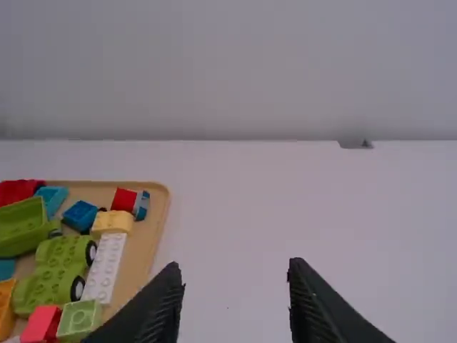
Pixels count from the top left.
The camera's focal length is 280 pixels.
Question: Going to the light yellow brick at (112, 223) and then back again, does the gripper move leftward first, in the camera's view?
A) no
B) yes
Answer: B) yes

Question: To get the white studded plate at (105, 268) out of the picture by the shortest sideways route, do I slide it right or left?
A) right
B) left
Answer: B) left

